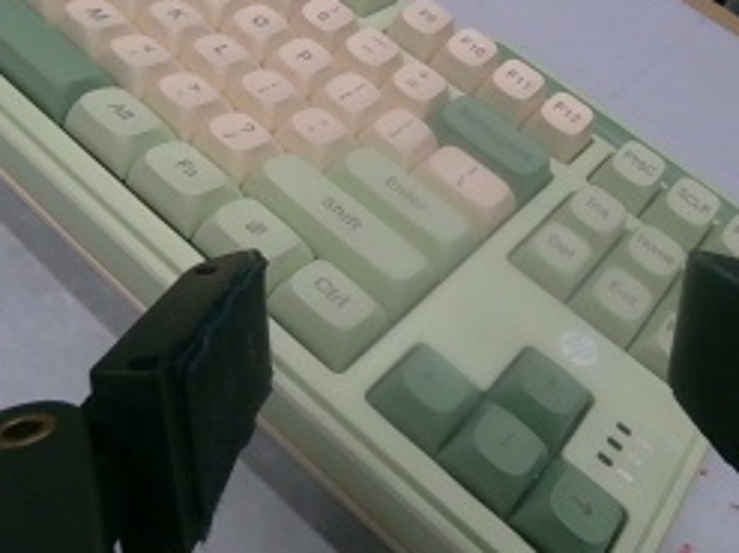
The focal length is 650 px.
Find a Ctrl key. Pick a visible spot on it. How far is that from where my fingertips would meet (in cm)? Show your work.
Where the fingertips would meet: pixel (471, 312), depth ≈ 11.2 cm
Ctrl key: pixel (321, 309), depth ≈ 13.9 cm
Ahead = object depth - fingertip depth = 13.9 - 11.2 = 2.7 cm
Right of the fingertips ≈ -3.0 cm
Down from the fingertips ≈ 0.1 cm
Straight-line distance = sqrt(ahead^2 + right^2 + down^2) = sqrt(2.7^2 + (-3.0)^2 + 0.1^2) = 4.0 cm
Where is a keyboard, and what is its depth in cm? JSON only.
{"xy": [189, 70], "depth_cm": 18.0}
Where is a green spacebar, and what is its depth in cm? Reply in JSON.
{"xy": [1, 28], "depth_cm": 16.4}
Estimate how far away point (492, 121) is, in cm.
19.2
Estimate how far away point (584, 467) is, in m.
0.140
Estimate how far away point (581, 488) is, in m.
0.130
